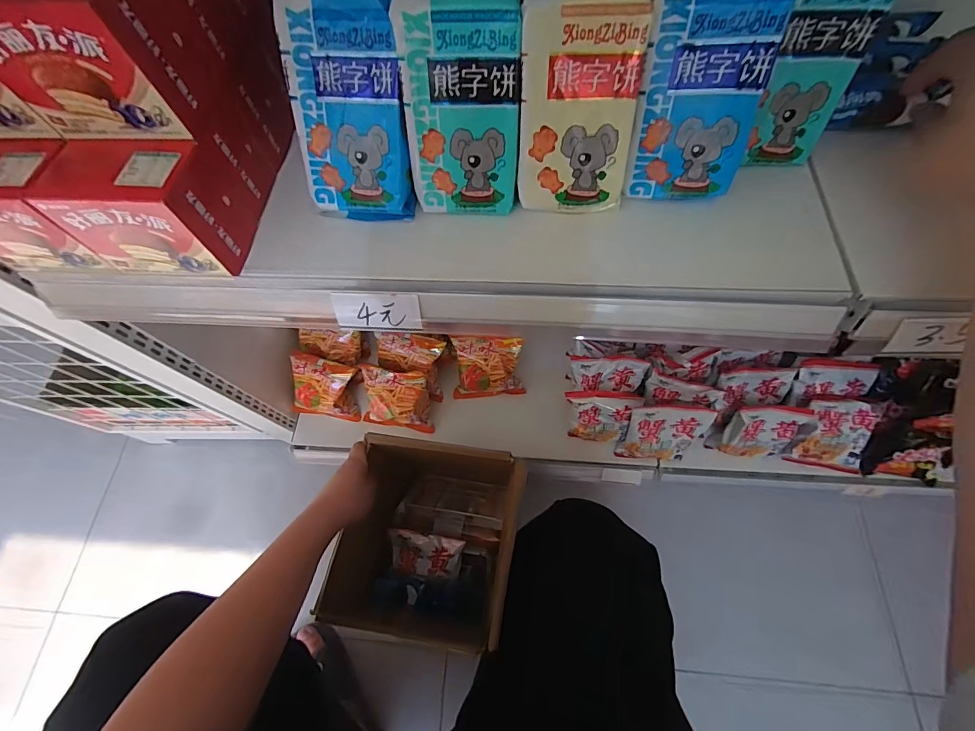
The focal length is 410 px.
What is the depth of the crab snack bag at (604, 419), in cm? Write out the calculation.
Edges: (565, 400), (643, 402)
True span ≈ 13.8 cm
Span in pixels = √((643 - 565)² + (402 - 400)²) = 78 px
Depth = focal length · true span / span in pixels = 410 · 13.8 / 78 = 72.5 cm
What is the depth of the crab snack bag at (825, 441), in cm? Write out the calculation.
Edges: (847, 400), (822, 467)
True span ≈ 12.3 cm
Span in pixels = √((847 - 822)² + (467 - 400)²) = 72 px
Depth = focal length · true span / span in pixels = 410 · 12.3 / 72 = 70.0 cm
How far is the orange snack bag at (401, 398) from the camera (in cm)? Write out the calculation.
Edges: (365, 397), (430, 397)
True span ≈ 12.3 cm
Span in pixels = 430 - 365 = 65 px
Depth = focal length · true span / span in pixels = 410 · 12.3 / 65 = 77.6 cm
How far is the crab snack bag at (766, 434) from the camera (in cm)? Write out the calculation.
Edges: (723, 432), (810, 431)
True span ≈ 14.9 cm
Span in pixels = √((810 - 723)² + (432 - 431)²) = 87 px
Depth = focal length · true span / span in pixels = 410 · 14.9 / 87 = 70.2 cm
